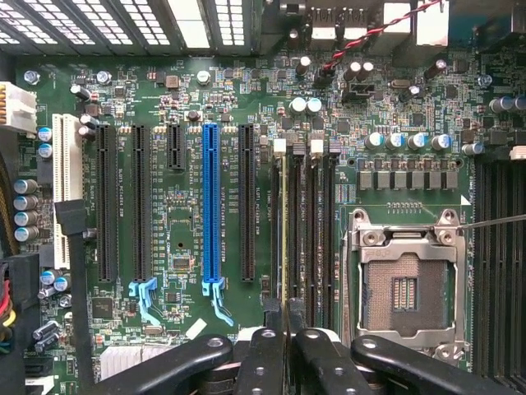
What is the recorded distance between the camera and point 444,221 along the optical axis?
0.647ft

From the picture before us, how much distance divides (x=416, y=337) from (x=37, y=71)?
0.278 meters

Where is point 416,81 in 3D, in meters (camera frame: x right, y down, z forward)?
(0.095, -0.073, 0.197)

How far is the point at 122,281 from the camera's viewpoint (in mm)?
194

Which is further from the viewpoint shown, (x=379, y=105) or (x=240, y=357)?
(x=379, y=105)

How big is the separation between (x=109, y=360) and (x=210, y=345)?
4.81 inches

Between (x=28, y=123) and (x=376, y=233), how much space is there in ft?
0.692

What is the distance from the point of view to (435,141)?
0.192 metres

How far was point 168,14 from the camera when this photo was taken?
149mm

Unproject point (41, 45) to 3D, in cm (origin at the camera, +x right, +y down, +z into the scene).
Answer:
(-12.4, -8.7, 17.9)

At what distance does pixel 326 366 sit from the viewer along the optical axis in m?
0.086

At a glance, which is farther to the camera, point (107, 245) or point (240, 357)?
point (107, 245)

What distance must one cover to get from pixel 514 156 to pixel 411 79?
73mm

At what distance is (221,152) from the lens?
0.194 metres

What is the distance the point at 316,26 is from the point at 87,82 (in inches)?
5.42

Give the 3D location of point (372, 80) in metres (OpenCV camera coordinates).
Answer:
(0.067, -0.073, 0.196)

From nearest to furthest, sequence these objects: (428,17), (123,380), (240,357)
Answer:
1. (123,380)
2. (240,357)
3. (428,17)

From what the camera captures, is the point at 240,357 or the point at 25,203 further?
the point at 25,203

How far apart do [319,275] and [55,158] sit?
0.539 feet

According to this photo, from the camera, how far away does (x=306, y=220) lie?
0.194 m

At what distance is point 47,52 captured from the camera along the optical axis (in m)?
0.186

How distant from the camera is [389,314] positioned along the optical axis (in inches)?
7.71

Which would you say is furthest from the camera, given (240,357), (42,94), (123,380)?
(42,94)
